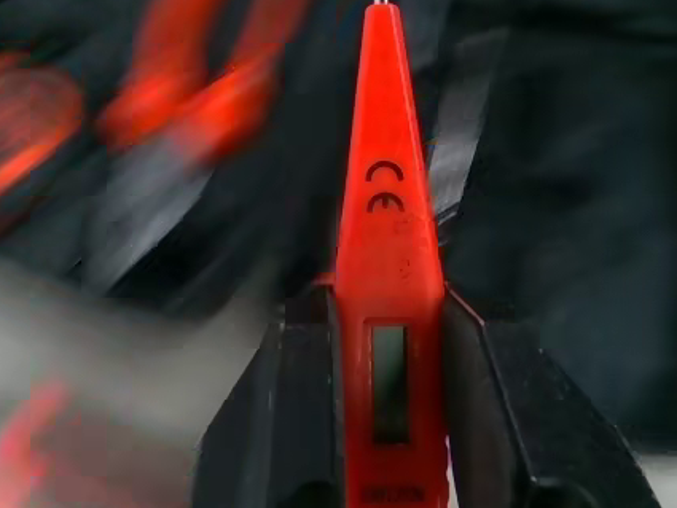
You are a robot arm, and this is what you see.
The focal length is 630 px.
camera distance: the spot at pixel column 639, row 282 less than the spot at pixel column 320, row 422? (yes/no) no
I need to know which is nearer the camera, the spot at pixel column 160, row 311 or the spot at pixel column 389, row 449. spot at pixel column 389, row 449
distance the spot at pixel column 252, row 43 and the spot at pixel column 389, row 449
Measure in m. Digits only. 0.175
